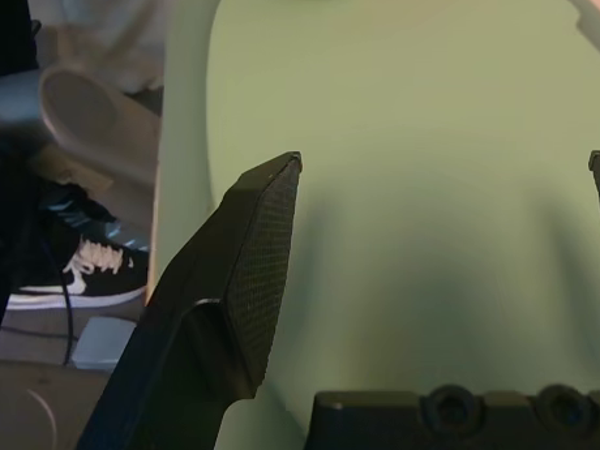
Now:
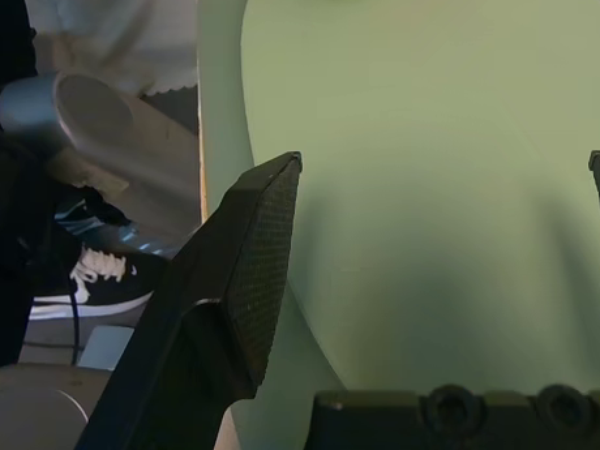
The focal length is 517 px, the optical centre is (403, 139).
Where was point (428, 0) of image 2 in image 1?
[401, 3]
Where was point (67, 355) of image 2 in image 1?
[61, 346]
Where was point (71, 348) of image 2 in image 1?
[65, 338]
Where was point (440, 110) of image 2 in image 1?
[400, 113]
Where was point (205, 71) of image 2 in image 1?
[172, 71]
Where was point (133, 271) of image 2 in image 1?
[130, 264]
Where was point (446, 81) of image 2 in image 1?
[410, 84]
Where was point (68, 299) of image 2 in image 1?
[62, 291]
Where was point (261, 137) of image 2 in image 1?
[219, 137]
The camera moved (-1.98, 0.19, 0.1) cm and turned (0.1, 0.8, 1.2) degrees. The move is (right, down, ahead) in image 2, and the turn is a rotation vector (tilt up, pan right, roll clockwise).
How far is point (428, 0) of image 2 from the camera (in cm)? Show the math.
Match in image 1: (401, 3)
Lens distortion: small
Corrected for the turn = (401, 3) rotated by (-0.1, -0.8, -1.2) degrees = (391, 4)
Parallax in x = 391 - 428 = -37 px
Pixels from centre = 391 - 403 = -12 px
Depth = (focal length * move right - pixels from centre * move ahead) / parallax = (517 * (-1.98) - (-12) * 0.1) / (-37) = (-1023.66 - (-1.2)) / (-37) = -1022.46 / (-37) = 27.6 cm
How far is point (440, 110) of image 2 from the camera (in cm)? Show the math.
Match in image 1: (400, 113)
Lens distortion: small
Corrected for the turn = (400, 113) rotated by (-0.1, -0.8, -1.2) degrees = (392, 114)
Parallax in x = 392 - 440 = -48 px
Pixels from centre = 392 - 403 = -11 px
Depth = (focal length * move right - pixels from centre * move ahead) / parallax = (517 * (-1.98) - (-11) * 0.1) / (-48) = (-1023.66 - (-1.1)) / (-48) = -1022.56 / (-48) = 21.3 cm
